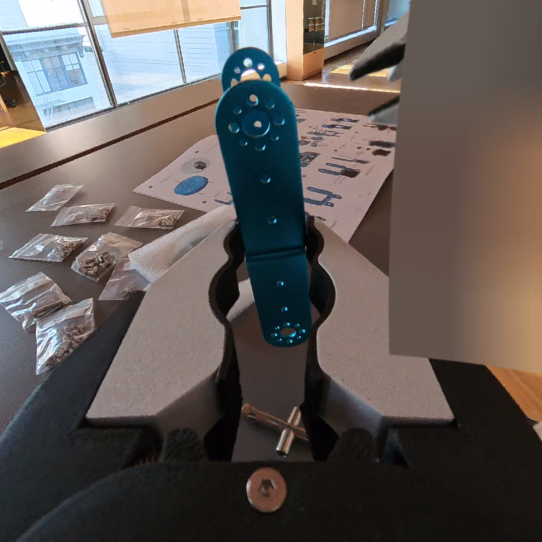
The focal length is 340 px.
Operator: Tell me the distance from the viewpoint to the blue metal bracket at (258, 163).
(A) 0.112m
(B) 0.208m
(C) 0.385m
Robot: (A) 0.112m
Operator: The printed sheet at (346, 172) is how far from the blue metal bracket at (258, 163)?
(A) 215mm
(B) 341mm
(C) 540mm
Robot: (B) 341mm
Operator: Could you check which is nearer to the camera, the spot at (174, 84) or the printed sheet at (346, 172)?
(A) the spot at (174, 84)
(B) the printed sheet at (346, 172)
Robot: (B) the printed sheet at (346, 172)
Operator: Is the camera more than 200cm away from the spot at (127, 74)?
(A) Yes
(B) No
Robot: (A) Yes
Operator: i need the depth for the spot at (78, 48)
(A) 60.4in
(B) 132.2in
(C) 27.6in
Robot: (B) 132.2in
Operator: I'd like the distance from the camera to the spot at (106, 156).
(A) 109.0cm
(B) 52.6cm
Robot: (B) 52.6cm
